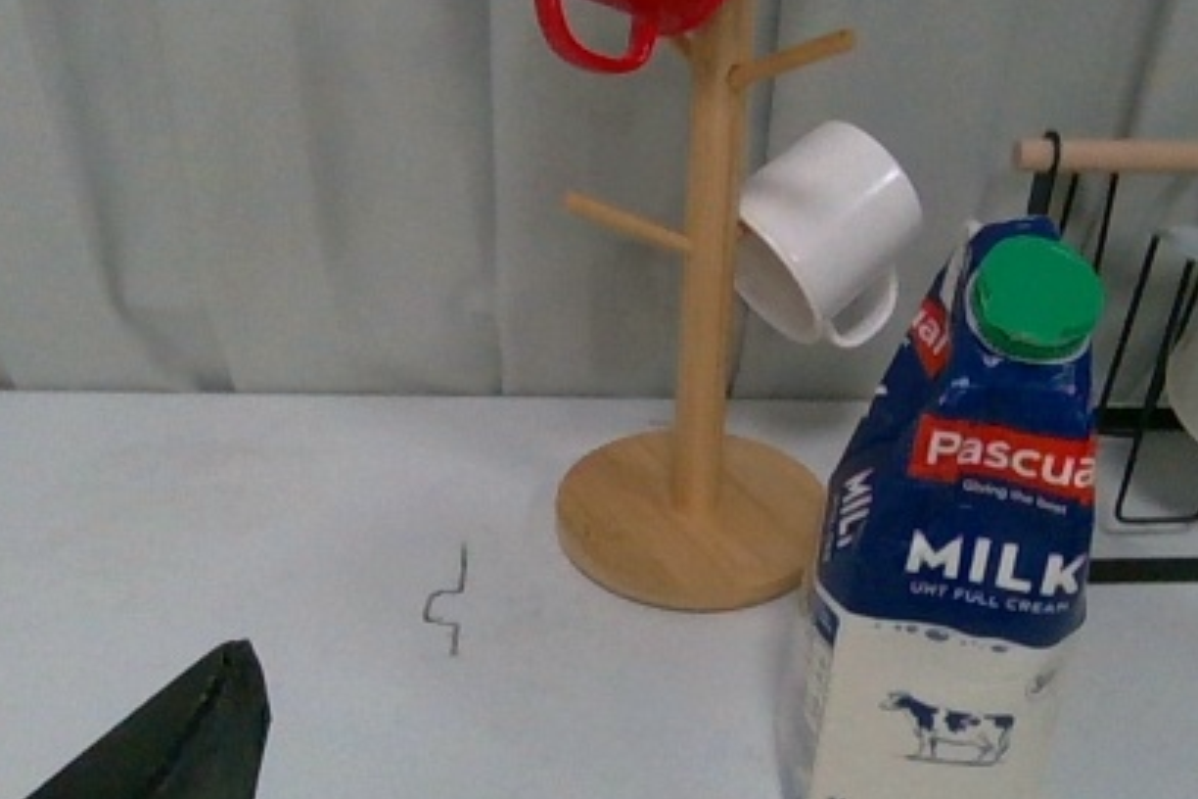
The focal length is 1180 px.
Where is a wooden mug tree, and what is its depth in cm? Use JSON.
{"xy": [691, 515], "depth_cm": 52.9}
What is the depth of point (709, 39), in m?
0.42
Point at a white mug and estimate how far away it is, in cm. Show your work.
Position in the image: (829, 212)
Edges: (791, 340), (855, 126)
Span in pixels = √((855 − 791)² + (340 − 126)²) = 223 px
Physical span ≈ 9.3 cm
Distance = focal length × physical span / span in pixels = 1180 × 9.3 / 223 = 49.2 cm
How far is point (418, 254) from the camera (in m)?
0.57
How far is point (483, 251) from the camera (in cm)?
57.5
